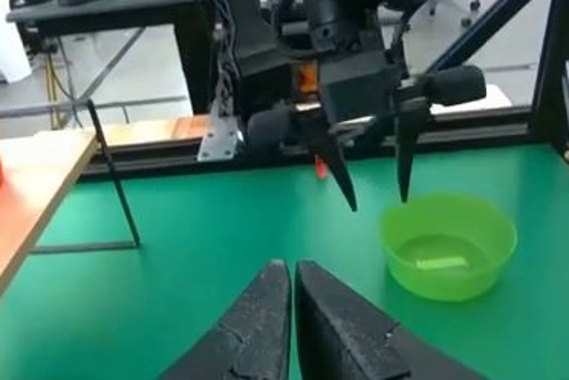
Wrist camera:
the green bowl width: 115 millimeters
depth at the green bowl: 501 millimeters
